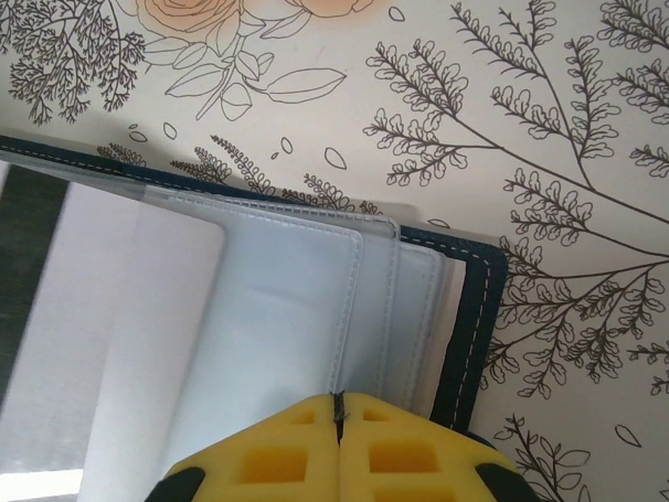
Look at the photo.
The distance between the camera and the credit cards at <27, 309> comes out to 115 mm.
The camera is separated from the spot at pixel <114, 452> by 106 mm.
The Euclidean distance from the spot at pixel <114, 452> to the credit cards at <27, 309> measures 45 mm.
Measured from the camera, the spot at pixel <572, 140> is 92 mm away.
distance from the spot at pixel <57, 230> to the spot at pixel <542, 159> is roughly 122 mm
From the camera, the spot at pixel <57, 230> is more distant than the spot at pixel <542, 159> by 21 mm.
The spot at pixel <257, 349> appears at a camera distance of 101 mm.
